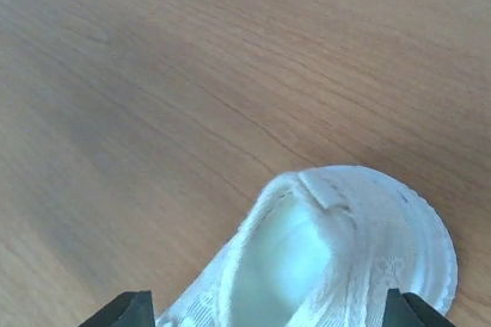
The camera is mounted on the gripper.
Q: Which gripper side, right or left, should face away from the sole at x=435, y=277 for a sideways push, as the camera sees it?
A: left
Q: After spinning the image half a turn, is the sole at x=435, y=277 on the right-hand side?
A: no
